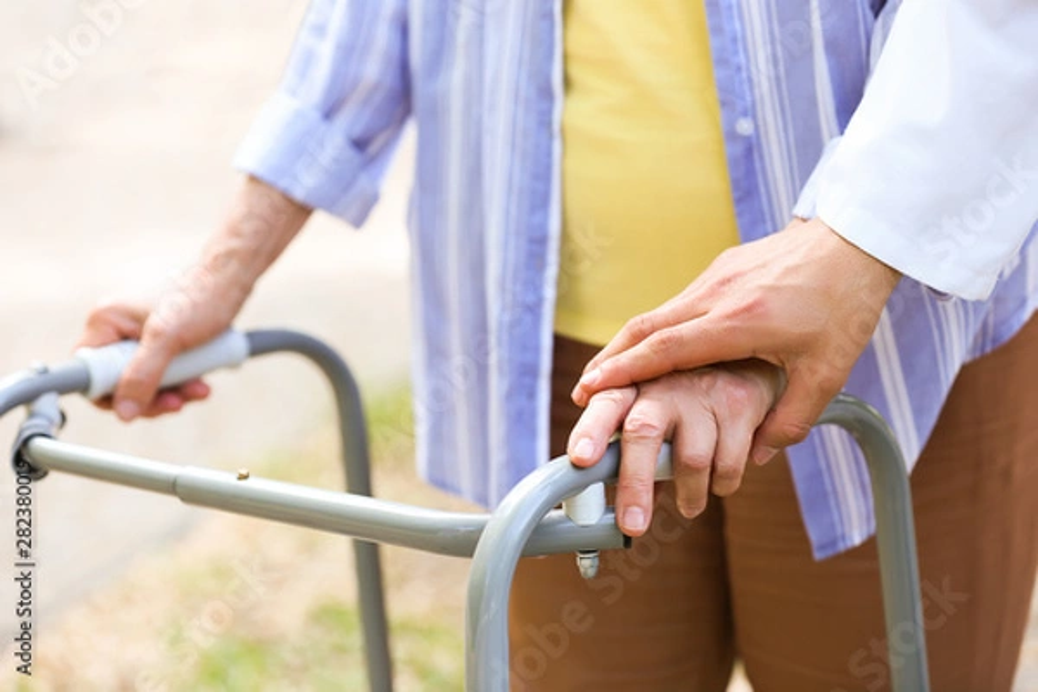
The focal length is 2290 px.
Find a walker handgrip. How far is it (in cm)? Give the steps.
Pixel: (177, 369)
Opposite edges: (87, 369), (248, 352)
Apparent size = sqrt((248 - 87)^2 + (369 - 352)^2) = 162 px
Actual size: about 11.0 cm
Depth = focal length * actual size / apparent size = 2290 * 11.0 / 162 = 155.5 cm
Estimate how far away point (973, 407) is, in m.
1.488
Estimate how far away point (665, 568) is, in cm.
157.1
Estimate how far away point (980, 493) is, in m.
1.501
